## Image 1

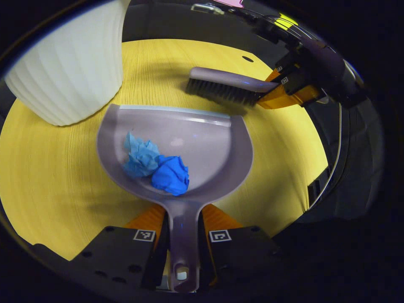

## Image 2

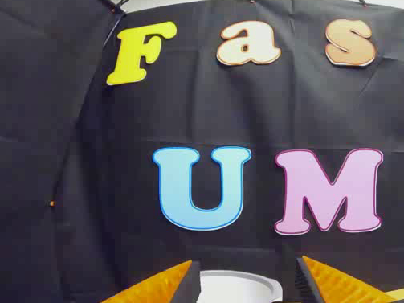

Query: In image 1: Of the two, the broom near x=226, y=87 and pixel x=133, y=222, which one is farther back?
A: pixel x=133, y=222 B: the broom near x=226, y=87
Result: B
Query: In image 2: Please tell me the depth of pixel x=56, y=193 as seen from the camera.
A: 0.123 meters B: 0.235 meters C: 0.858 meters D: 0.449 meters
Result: C
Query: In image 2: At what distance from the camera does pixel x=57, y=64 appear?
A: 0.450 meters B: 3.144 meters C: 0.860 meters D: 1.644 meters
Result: C
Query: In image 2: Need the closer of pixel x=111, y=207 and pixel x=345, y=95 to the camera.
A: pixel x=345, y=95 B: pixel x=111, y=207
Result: A
